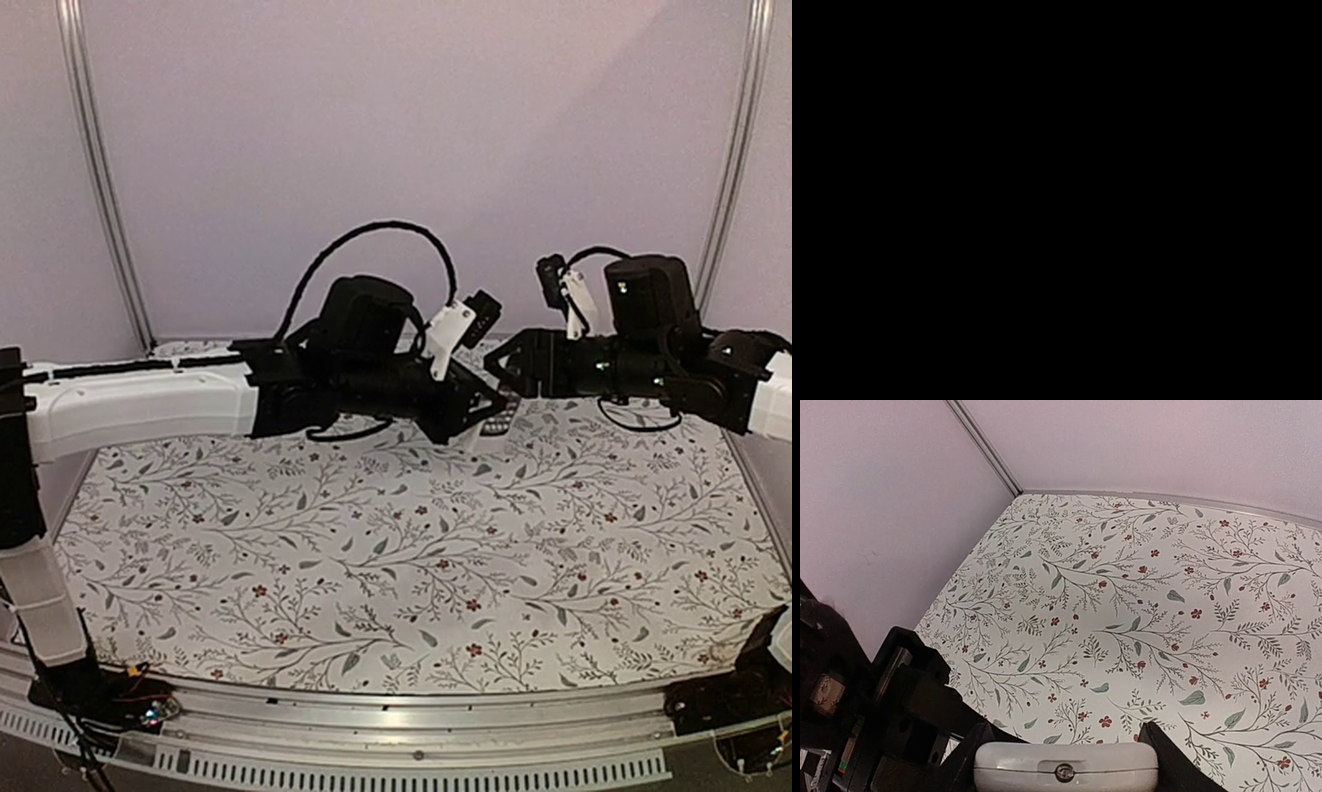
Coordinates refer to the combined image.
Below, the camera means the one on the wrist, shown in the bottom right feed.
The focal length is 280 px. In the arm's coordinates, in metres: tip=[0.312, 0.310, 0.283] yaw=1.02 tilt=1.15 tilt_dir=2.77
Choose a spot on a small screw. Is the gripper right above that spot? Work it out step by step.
Small screw: pixel (1065, 770)
Going straight down, the gripper lands at: (1149, 765)
Error right in the picture ≈ 0.011 m, after correcting for the viewing angle (in raw pixels, the point is left of the landing spot)
Error up in the picture ≈ -0.014 m
Picture right, in the arm's axes = (cos(yaw), sin(yaw)) = (cos(1.02), sin(1.02)) = (0.523, 0.852)
Picture up, in the arm's axes = (-sin(yaw), cos(yaw)) = (-0.852, 0.523)
Move = error right × picture right + error up × picture up = 0.011 × (0.523, 0.852) + (-0.014) × (-0.852, 0.523) = (0.018, 0.002) m
Goal = tip + move = (0.312, 0.310) + (0.018, 0.002) = (0.330, 0.312) m
Length of the move = √(0.018² + 0.002²) = 0.018 m
Lined up (within 0.02 m)? 0.018 < 0.02, so yes
